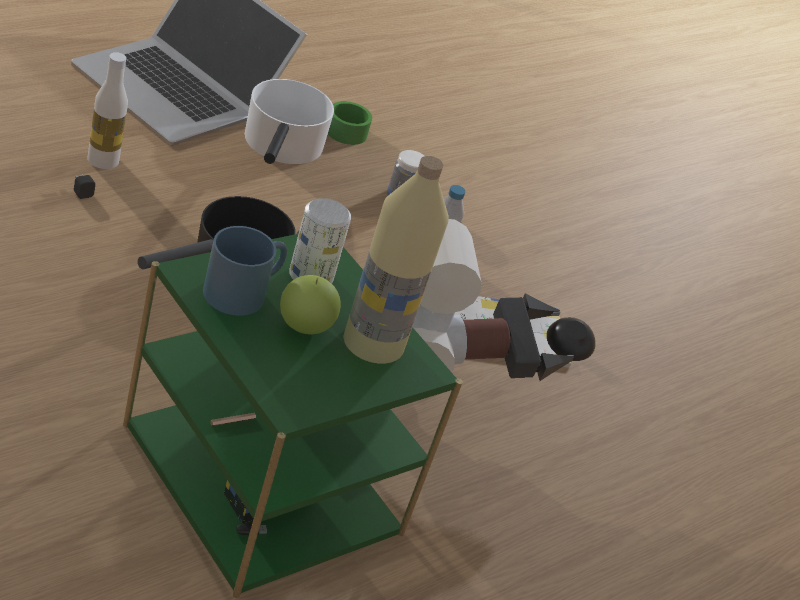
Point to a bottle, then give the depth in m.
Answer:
(109, 117), 2.575 m

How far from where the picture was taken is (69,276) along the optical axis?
7.850 feet

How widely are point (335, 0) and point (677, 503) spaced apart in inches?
64.30

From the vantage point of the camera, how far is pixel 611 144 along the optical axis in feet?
10.510

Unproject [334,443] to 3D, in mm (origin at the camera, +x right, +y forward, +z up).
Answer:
(-94, 2003, -207)

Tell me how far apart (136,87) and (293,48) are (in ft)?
1.095

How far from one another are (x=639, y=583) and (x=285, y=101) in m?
1.285

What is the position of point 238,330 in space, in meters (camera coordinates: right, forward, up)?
(-0.221, 1.898, -0.042)

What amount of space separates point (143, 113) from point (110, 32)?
0.326 meters

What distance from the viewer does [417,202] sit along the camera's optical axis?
1.767 meters

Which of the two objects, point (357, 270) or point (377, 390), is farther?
point (357, 270)

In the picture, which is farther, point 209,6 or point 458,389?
point 209,6

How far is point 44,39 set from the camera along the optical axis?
2.940m

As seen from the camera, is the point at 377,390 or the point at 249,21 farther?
the point at 249,21

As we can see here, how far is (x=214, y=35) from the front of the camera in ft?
9.715

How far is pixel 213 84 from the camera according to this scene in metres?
2.948

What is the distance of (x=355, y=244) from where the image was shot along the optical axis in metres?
2.667

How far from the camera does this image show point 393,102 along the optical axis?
3.102m
